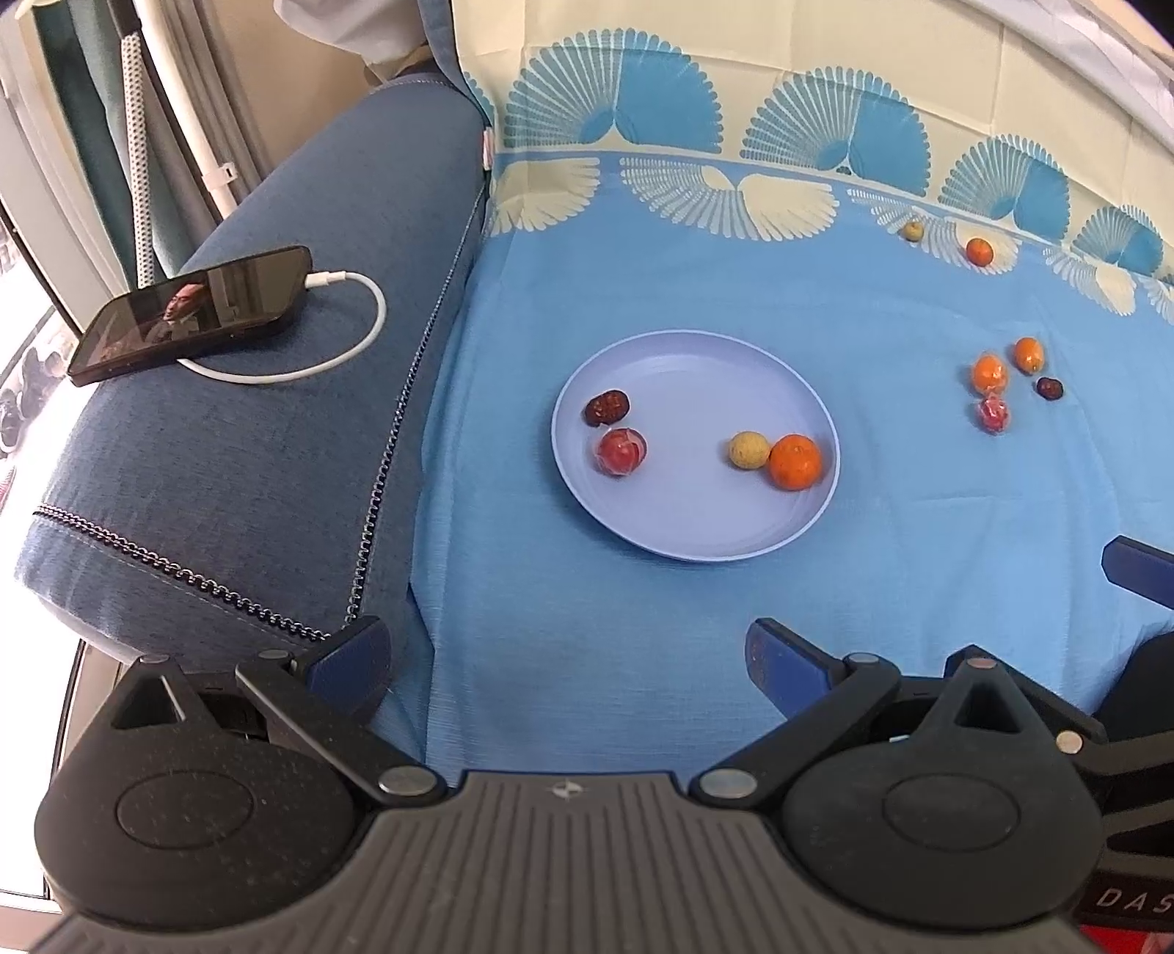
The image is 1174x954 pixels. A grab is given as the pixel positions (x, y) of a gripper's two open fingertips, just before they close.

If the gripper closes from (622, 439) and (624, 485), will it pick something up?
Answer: Yes

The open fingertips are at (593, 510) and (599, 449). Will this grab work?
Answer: No

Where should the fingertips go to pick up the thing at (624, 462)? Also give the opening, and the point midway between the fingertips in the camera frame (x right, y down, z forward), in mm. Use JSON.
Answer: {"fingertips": [[582, 442], [663, 475]], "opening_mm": 62, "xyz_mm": [34, -21, 369]}

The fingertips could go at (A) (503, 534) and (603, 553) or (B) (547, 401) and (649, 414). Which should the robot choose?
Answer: B

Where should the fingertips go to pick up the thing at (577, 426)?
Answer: [[542, 394], [658, 413]]

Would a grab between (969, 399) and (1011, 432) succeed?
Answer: Yes

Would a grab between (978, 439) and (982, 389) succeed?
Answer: No

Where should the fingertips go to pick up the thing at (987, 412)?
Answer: [[967, 403], [1011, 434]]

